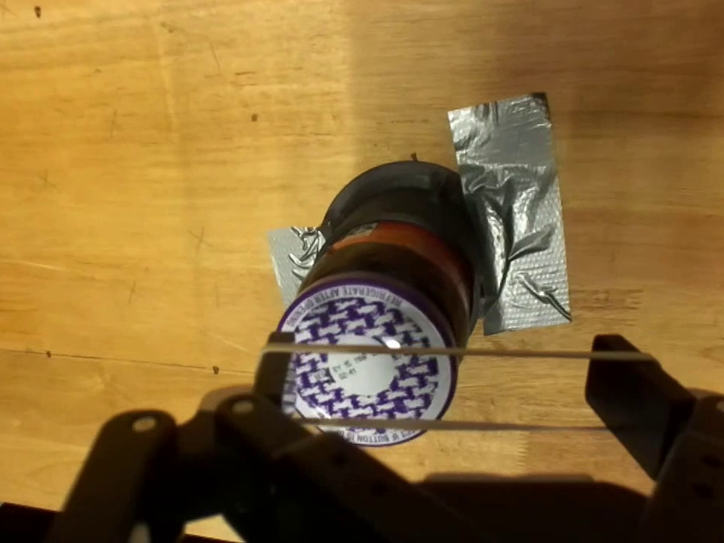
Estimate depth: point column 419, row 78. Measure in cm.
=> 29.0 centimetres
At what distance from the camera does the lid at column 363, row 377 appear? Measure in cm.
=> 19.7 centimetres
Which is at less depth: point column 165, row 108 or point column 213, row 373?
=> point column 165, row 108
Checking: how far is point column 378, row 432 from my camera right now? Measure in cm.
=> 20.9 centimetres
